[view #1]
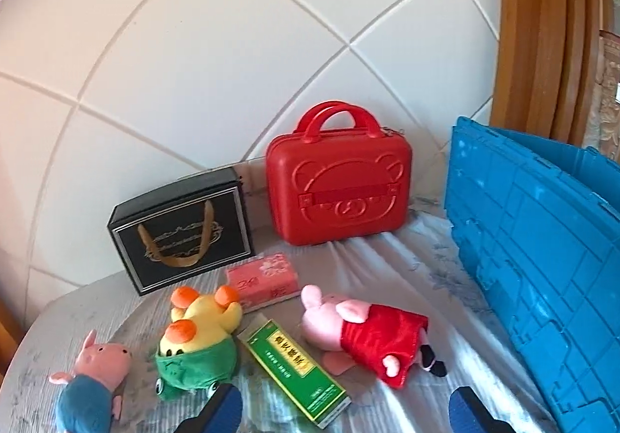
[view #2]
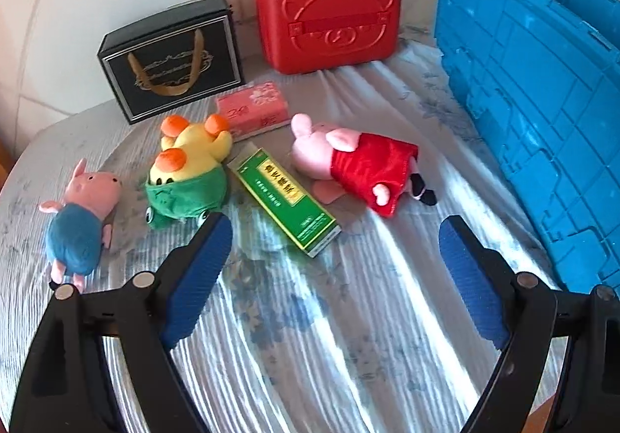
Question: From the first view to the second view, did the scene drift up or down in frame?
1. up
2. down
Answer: 1.

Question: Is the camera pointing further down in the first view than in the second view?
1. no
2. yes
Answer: 1.

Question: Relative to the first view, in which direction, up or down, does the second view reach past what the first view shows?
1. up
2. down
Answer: 2.

